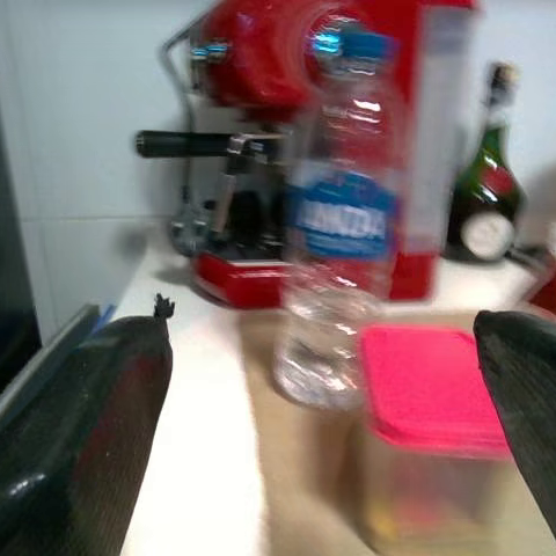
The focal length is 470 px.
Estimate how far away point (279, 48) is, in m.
0.376
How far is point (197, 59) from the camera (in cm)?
41.6
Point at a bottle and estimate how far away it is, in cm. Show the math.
Location: (487, 194)
Edge pixels: (478, 262), (508, 65)
Span in pixels = sqrt((508 - 478)^2 + (262 - 65)^2) = 199 px
Physical span ≈ 23.3 cm
Distance from the camera = focal length * physical span / span in pixels = 470 * 23.3 / 199 = 55.0 cm
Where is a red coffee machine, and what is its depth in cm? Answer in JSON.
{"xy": [261, 52], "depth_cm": 37.7}
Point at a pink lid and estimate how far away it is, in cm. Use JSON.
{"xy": [428, 394], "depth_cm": 20.1}
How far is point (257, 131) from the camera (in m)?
0.447
